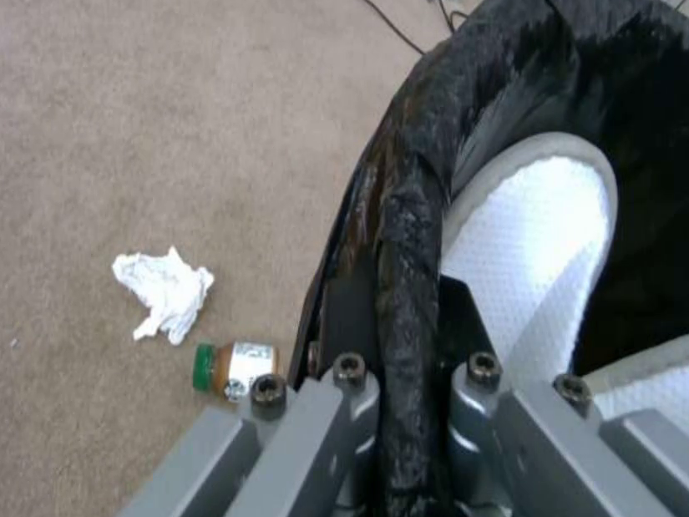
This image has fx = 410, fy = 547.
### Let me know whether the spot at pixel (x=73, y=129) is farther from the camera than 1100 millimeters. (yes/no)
no

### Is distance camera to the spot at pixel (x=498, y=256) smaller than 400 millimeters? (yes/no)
yes

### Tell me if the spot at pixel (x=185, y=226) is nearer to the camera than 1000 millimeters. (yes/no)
yes

